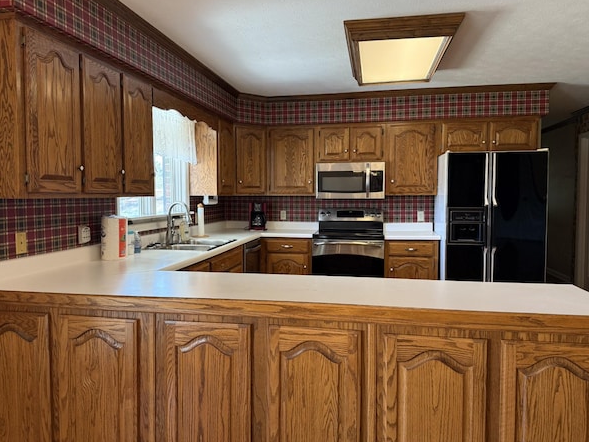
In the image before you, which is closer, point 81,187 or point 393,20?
point 81,187

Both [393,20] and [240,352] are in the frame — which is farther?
[393,20]

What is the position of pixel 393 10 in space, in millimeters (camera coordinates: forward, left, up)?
(2391, -552, 1174)

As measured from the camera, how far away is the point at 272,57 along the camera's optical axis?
323cm

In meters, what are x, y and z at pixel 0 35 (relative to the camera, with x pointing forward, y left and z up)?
(1.71, 1.18, 0.74)

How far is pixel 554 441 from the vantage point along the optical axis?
1407 millimetres

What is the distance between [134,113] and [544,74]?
3.29 metres

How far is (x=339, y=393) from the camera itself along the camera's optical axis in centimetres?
152

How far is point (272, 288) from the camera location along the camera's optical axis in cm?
172

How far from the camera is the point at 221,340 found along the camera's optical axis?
62.6 inches

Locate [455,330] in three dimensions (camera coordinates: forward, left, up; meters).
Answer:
(1.44, -0.54, -0.37)

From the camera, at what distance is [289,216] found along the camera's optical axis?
492 centimetres

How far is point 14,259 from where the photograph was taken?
2010 millimetres

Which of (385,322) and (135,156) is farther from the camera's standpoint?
(135,156)

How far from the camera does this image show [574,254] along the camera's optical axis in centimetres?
559

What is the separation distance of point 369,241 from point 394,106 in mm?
1401

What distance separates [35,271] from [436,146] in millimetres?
3592

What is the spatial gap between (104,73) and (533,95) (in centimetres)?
375

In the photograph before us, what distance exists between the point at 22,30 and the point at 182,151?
185cm

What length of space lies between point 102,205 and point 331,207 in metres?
2.66

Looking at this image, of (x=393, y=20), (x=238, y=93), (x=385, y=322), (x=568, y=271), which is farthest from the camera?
(x=568, y=271)

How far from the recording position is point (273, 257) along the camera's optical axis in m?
4.33

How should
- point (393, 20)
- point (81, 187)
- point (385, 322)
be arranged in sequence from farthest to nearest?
point (393, 20) > point (81, 187) > point (385, 322)
